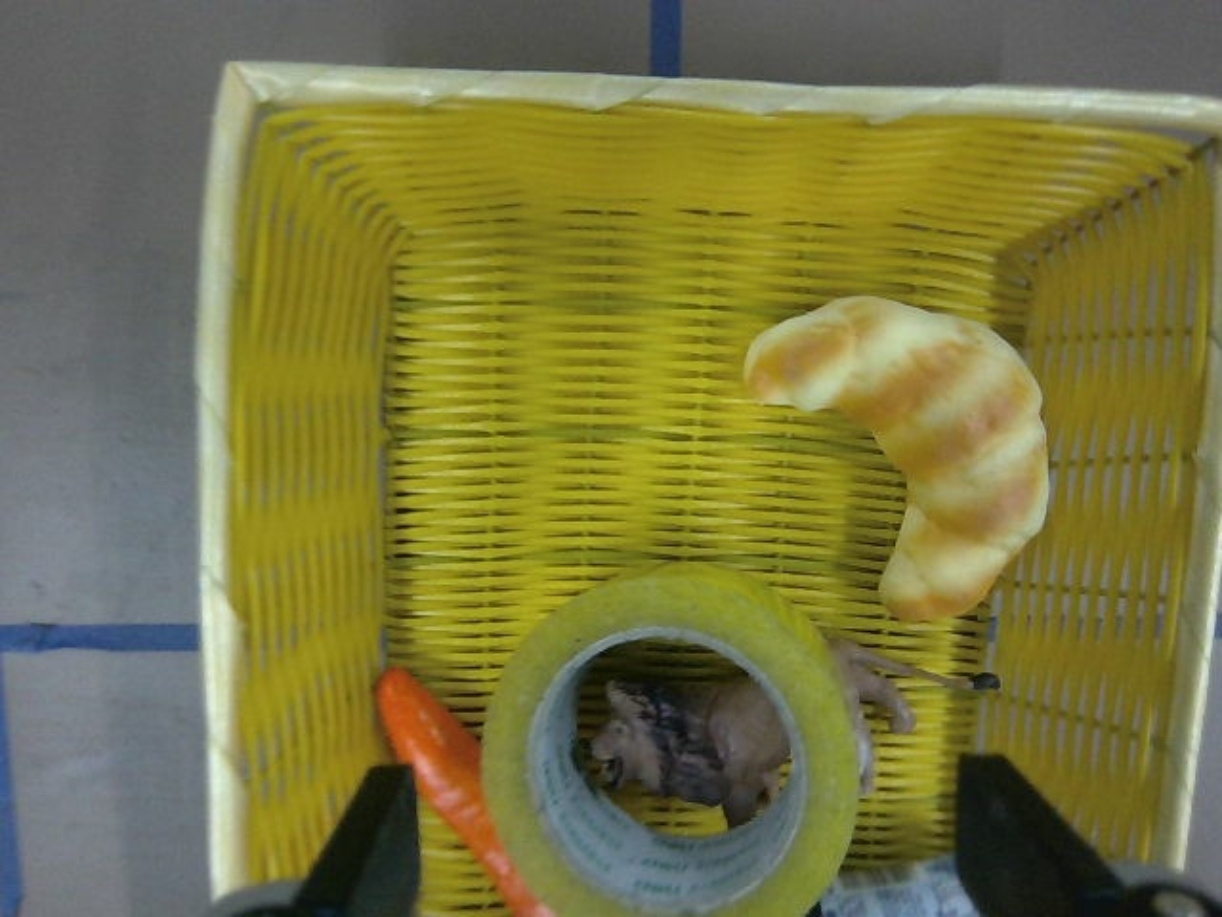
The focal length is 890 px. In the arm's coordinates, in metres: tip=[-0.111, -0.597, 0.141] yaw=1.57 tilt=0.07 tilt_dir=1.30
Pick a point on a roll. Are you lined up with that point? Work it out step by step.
Roll: at (587, 858)
Going straight down, the gripper lands at: (636, 622)
Offset right in the image ~ -0.016 m
Offset up in the image ~ -0.072 m
Image right, in the arm's axes = (cos(yaw), sin(yaw)) = (cos(1.57), sin(1.57)) = (0.001, 1.000)
Image up, in the arm's axes = (-sin(yaw), cos(yaw)) = (-1.000, 0.001)
Move = offset right * image right + offset up * image up = -0.016 * (0.001, 1.000) + (-0.072) * (-1.000, 0.001) = (0.072, -0.016) m
Target = tip + move = (-0.111, -0.597) + (0.072, -0.016) = (-0.039, -0.613) m
Distance to move = sqrt(0.072**2 + (-0.016)**2) = 0.074 m
Lined up (within 0.02 m)? 0.074 >= 0.02, so no
